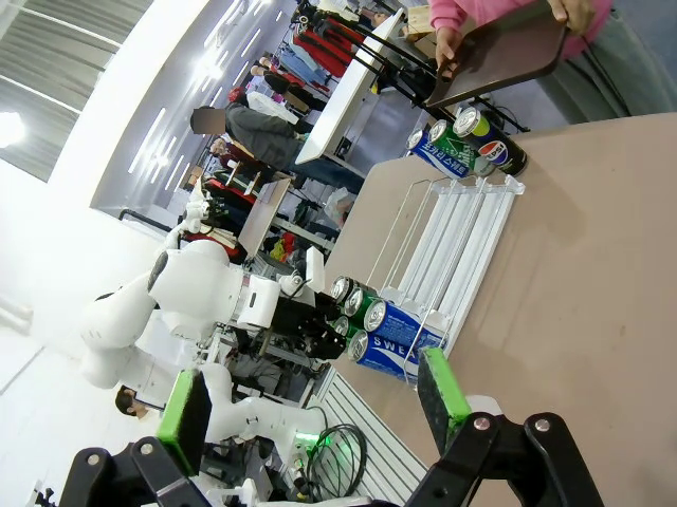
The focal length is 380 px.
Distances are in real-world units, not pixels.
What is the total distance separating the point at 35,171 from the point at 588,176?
522.2 cm

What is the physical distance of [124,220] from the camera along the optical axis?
14.513ft

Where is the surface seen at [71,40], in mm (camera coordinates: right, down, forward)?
(-3481, -2894, 3497)

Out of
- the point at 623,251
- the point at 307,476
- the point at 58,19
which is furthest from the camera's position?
the point at 58,19

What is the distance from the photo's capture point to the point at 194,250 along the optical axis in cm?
54.9

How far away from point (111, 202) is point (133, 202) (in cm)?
62.4

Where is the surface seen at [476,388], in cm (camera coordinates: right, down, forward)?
(19.8, 18.1, 51.1)

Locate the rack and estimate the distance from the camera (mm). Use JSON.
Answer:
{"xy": [455, 226], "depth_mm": 707}

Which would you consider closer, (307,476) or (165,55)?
(307,476)

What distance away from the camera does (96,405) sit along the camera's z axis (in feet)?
10.50

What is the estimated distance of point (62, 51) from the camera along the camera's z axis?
347.5 centimetres

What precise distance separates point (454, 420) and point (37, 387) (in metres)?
4.31

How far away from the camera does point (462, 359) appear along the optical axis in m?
0.56

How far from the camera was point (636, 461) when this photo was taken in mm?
264

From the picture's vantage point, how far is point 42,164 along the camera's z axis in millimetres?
3600

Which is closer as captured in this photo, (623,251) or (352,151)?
(623,251)

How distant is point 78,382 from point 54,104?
3386 millimetres

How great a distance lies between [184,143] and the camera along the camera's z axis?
222.04 inches
